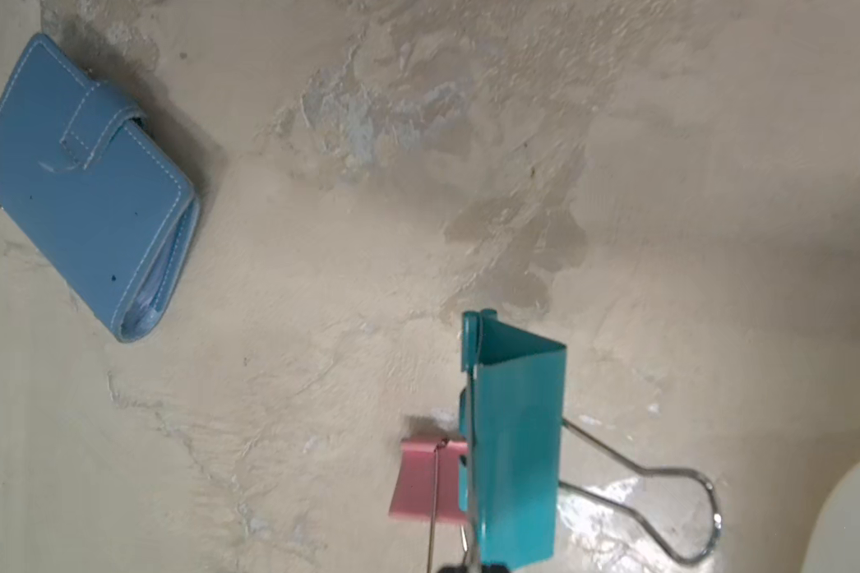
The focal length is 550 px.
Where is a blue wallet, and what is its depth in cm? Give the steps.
Location: (90, 185)
Opposite edges: (6, 84), (178, 281)
Apparent span = √((178 - 6)² + (281 - 84)²) = 262 px
Real span ≈ 10.0 cm
Depth = focal length × real span / apparent span = 550 × 10.0 / 262 = 21.0 cm
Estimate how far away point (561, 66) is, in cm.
17.0
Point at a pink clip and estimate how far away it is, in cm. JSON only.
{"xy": [423, 483], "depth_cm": 18.7}
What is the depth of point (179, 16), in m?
0.213
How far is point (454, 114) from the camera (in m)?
0.182
